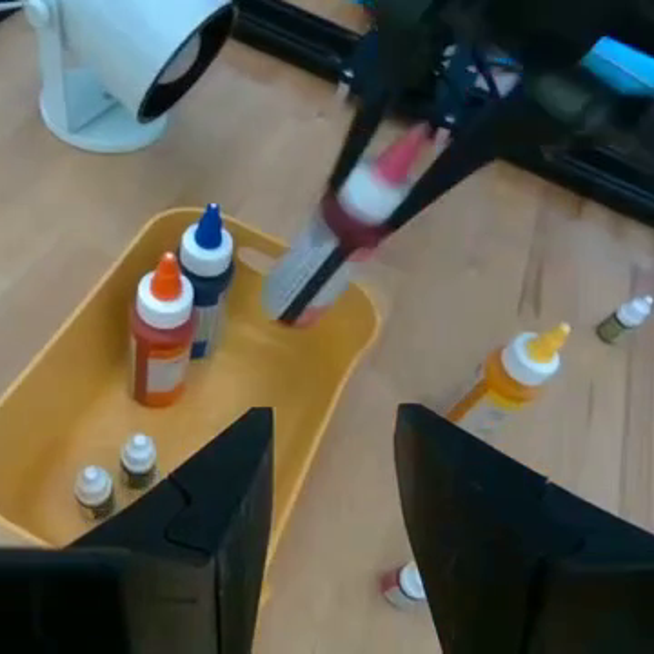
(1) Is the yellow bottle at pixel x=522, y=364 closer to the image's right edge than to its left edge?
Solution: Yes
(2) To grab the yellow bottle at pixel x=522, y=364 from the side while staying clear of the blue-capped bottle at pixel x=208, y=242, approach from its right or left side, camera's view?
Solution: Right
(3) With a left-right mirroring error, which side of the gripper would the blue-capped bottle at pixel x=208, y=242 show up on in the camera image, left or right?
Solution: Right
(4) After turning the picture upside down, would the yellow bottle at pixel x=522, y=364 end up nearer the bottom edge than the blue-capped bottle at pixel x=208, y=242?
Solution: No
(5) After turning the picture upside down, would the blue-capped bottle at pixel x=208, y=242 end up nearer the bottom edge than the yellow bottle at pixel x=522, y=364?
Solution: Yes
